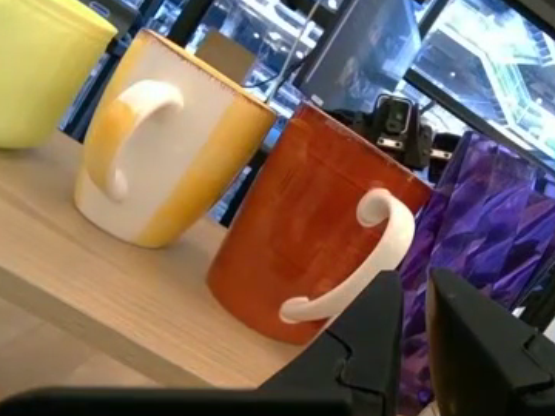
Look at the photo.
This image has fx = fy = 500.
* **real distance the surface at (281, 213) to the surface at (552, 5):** 146.5 in
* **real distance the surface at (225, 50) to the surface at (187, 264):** 43.0 in
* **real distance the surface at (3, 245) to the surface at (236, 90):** 4.9 in
